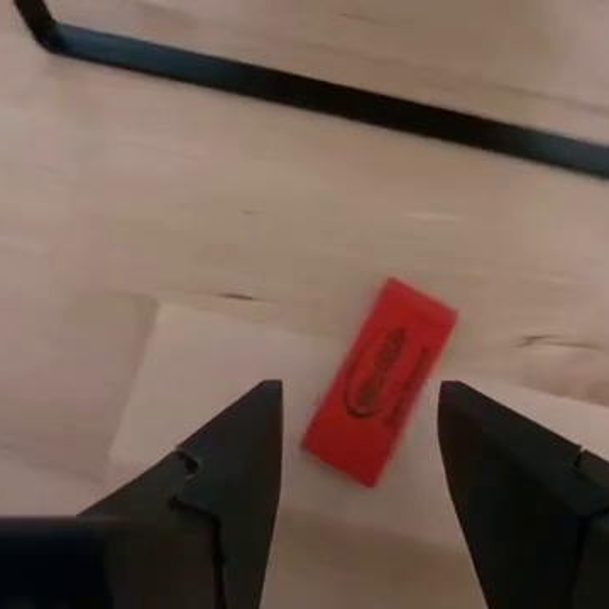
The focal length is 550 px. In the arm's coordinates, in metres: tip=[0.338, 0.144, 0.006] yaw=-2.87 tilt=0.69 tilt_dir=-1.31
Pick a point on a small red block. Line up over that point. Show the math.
Small red block: at (359, 422)
Spot straight below the gripper: (359, 414)
Error right in the picture: about -0.001 m
Error up in the picture: about -0.002 m
Picture right, in the arm's axes = (cos(yaw), sin(yaw)) = (cos(-2.87), sin(-2.87)) = (-0.963, -0.268)
Picture up, in the arm's axes = (-sin(yaw), cos(yaw)) = (0.268, -0.963)
Move = error right * picture right + error up * picture up = -0.001 * (-0.963, -0.268) + (-0.002) * (0.268, -0.963) = (0.000, 0.002) m
Goal = tip + move = (0.338, 0.144) + (0.000, 0.002) = (0.338, 0.146) m
Length of the move = sqrt(0.000^2 + 0.002^2) = 0.002 m
Lined up to begin with (within 0.02 m)? 0.002 < 0.02, so yes
